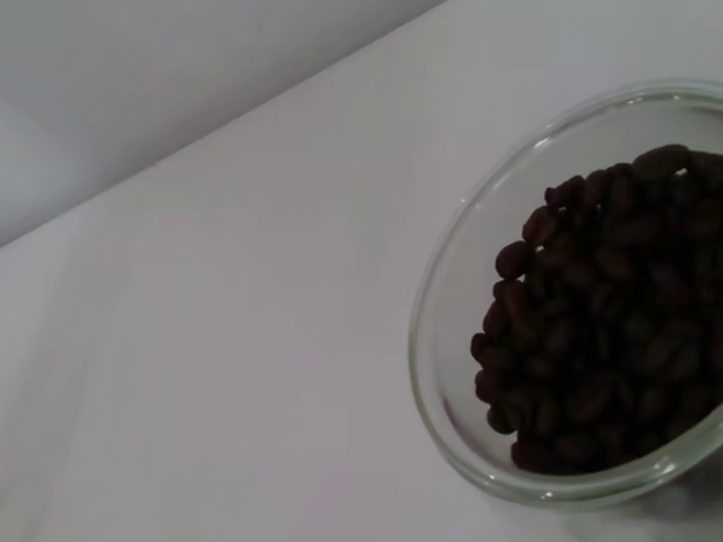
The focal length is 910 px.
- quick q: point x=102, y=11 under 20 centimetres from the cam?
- No.
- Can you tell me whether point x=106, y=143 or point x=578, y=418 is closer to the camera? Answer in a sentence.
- Point x=578, y=418 is in front.
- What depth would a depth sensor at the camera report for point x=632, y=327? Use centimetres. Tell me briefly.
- Roughly 18 centimetres from the viewpoint.
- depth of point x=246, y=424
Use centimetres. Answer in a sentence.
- Its depth is about 35 centimetres.
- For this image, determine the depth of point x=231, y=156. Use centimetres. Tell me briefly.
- About 48 centimetres.
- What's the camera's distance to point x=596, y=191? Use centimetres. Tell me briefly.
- 19 centimetres from the camera.
